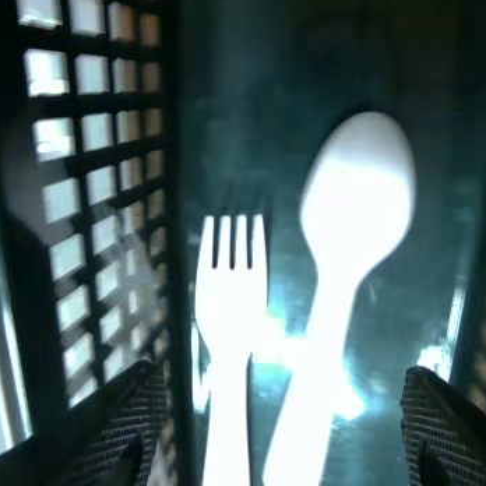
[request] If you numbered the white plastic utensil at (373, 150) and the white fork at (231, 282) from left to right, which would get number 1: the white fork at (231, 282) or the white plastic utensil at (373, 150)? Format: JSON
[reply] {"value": "the white fork"}
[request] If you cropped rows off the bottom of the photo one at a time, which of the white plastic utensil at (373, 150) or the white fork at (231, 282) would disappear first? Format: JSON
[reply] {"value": "the white fork"}
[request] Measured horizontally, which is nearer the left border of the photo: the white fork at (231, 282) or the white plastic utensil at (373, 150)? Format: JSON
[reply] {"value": "the white fork"}
